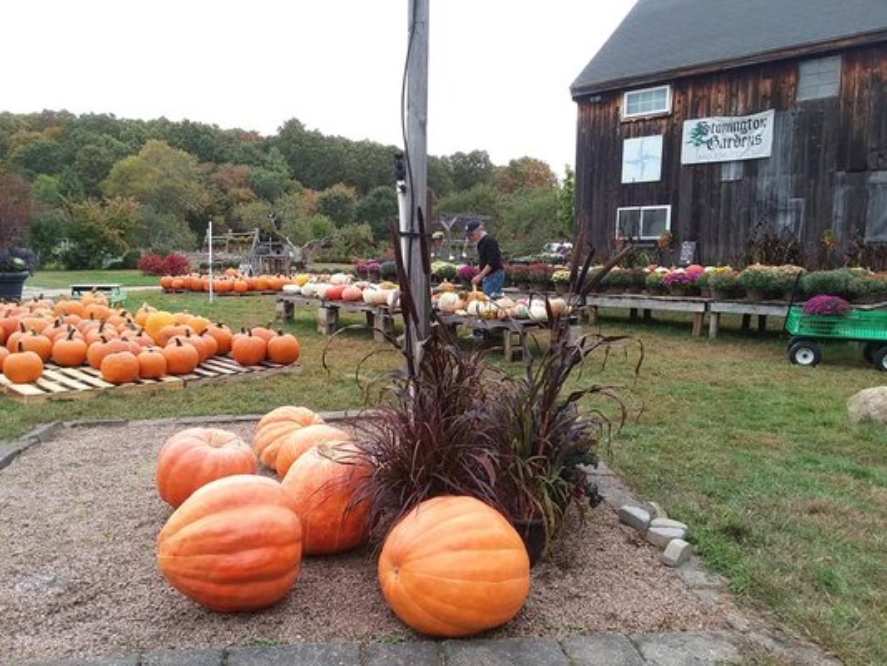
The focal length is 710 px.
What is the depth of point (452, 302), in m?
8.680
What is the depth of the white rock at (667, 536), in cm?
288.7
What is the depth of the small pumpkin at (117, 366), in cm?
605.1
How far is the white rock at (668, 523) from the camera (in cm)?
299.2
